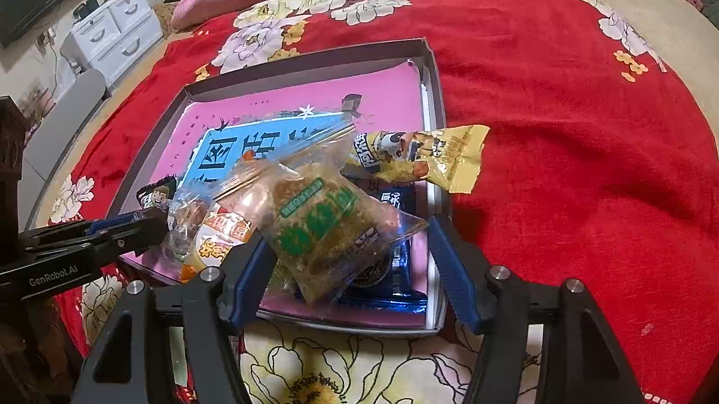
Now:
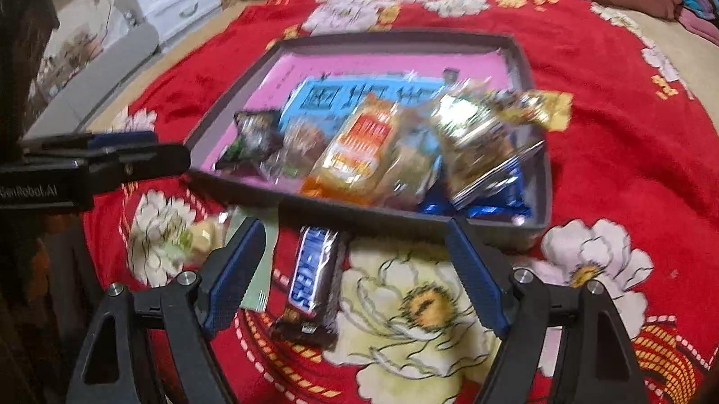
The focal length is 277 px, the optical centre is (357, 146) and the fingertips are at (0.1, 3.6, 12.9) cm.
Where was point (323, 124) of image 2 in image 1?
[210, 194]
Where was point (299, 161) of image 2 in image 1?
[183, 245]
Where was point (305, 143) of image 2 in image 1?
[187, 224]
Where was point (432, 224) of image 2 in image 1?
[309, 321]
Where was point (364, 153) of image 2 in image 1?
[232, 236]
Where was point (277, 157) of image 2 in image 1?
[168, 239]
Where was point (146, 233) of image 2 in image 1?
[93, 309]
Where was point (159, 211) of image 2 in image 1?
[101, 289]
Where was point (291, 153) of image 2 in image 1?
[175, 236]
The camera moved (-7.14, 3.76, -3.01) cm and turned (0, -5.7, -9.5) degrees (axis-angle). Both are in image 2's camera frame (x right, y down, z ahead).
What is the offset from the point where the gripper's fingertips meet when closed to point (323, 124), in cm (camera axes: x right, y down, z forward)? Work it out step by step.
In image 1: (210, 194)
Lens distortion: too large to triangulate
Depth: about 20.9 cm
Right of the camera = (x - centre x) * depth / focal length = (323 - 357) * 20.9 / 277 = -2.6 cm
Down from the camera = (y - centre y) * depth / focal length = (124 - 146) * 20.9 / 277 = -1.7 cm
Offset = (right, down, depth) - fingertips = (-2.6, -1.7, 20.9) - (0.1, 3.6, 12.9) = (-2.7, -5.3, 8.0) cm
Between the fingers? no
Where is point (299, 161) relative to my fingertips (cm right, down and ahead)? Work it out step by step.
In image 1: (183, 245)
Lens distortion: too large to triangulate
Depth: about 19.2 cm
Right of the camera = (x - centre x) * depth / focal length = (299 - 357) * 19.2 / 277 = -4.0 cm
Down from the camera = (y - centre y) * depth / focal length = (161 - 146) * 19.2 / 277 = 1.0 cm
Offset = (right, down, depth) - fingertips = (-4.0, 1.0, 19.2) - (0.1, 3.6, 12.9) = (-4.1, -2.6, 6.3) cm
Between the fingers? no
